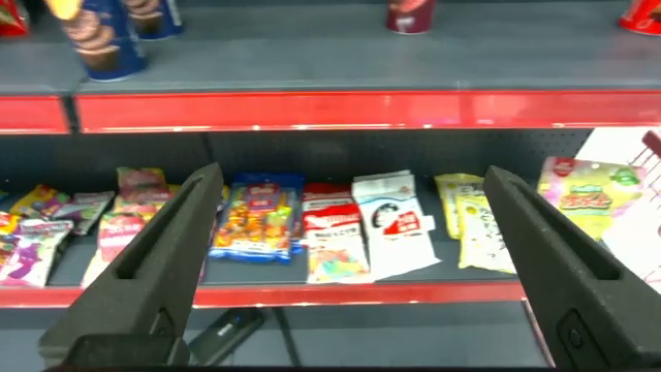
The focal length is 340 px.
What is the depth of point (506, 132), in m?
0.77
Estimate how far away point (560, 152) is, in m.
0.81
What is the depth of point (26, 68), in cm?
40.5
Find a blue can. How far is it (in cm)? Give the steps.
Pixel: (101, 35)
Edge pixels: (73, 45), (127, 18)
Size in pixels = sqrt((127 - 73)^2 + (45 - 18)^2) = 60 px
Actual size: about 6.1 cm
Depth = focal length * actual size / size in pixels = 340 * 6.1 / 60 = 34.6 cm
